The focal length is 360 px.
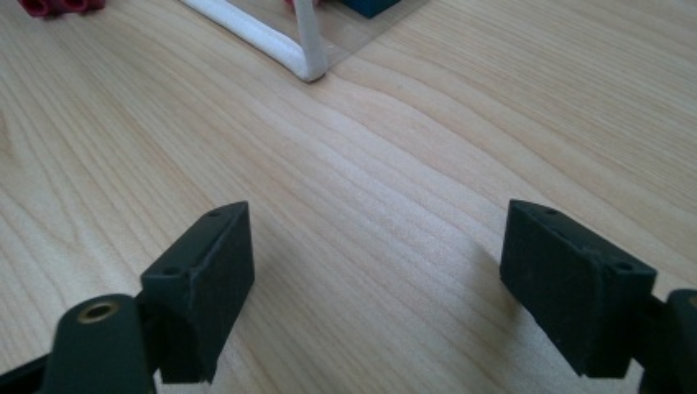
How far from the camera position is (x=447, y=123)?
132 mm

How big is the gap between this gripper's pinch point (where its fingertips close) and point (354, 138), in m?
0.032

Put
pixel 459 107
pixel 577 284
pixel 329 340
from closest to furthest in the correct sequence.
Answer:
pixel 577 284, pixel 329 340, pixel 459 107

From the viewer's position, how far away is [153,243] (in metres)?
0.108

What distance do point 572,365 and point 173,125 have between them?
137mm

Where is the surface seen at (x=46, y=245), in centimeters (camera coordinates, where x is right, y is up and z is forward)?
(-9.1, -1.5, 10.7)

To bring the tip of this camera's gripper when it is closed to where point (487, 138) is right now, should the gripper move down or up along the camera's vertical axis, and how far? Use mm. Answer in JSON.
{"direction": "up", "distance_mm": 27}

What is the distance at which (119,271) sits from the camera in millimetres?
103

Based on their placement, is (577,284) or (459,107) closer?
(577,284)

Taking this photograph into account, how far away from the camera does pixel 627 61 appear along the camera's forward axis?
14.9cm

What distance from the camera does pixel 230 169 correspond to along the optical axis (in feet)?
0.398

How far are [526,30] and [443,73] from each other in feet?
0.164

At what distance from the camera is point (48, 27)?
160 millimetres

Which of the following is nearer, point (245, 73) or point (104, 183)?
point (104, 183)

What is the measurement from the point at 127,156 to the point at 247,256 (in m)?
0.071

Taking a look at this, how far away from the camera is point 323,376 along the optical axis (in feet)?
0.295

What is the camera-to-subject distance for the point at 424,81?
0.468 ft

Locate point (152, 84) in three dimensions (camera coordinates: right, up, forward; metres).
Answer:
(-0.078, 0.045, 0.142)

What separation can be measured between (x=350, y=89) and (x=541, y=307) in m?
0.101

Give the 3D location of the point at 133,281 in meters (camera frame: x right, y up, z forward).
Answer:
(-0.061, -0.024, 0.102)

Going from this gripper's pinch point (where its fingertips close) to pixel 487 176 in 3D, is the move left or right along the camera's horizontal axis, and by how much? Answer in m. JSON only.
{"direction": "right", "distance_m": 0.038}

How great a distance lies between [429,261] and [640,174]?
81 millimetres

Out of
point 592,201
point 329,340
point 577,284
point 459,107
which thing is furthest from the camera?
point 459,107

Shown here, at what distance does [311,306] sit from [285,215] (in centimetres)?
3.0

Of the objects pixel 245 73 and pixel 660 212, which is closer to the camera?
pixel 660 212

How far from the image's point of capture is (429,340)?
94 mm

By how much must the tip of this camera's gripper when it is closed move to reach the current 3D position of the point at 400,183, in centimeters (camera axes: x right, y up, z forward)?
(0.9, 1.1, 0.6)
